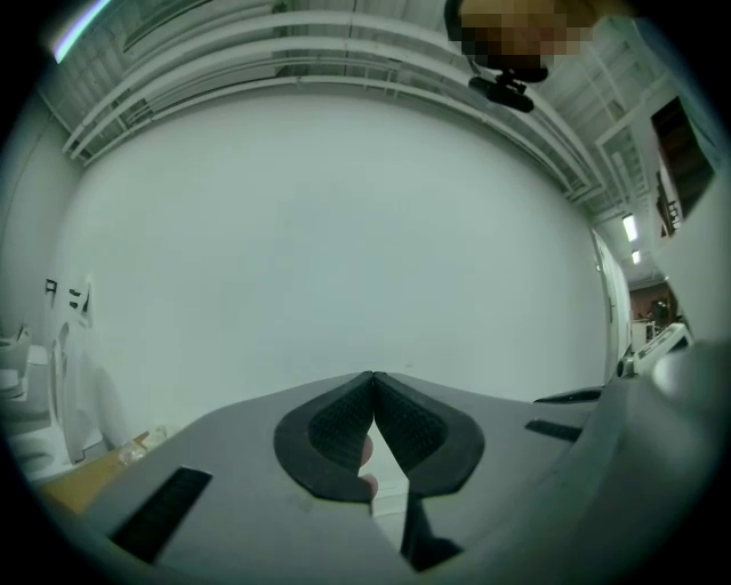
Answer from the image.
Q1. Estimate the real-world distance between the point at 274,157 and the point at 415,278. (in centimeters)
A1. 74 centimeters

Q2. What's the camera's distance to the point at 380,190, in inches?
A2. 23 inches

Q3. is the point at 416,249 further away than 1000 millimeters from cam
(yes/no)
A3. no

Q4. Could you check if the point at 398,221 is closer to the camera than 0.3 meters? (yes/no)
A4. no

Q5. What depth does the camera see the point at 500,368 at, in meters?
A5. 0.54 meters

